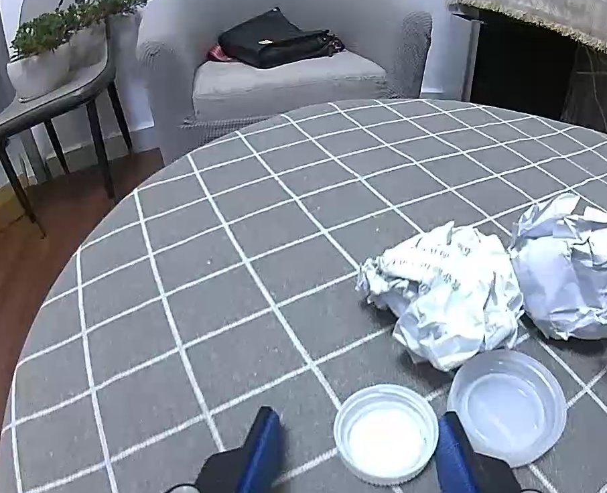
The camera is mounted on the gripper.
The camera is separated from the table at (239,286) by 17.4 cm.
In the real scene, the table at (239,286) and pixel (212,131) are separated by 86.5 cm, point to point.
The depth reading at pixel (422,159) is 25.3 cm.
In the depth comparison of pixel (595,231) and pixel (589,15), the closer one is pixel (595,231).
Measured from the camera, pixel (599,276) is 11.6 cm away.
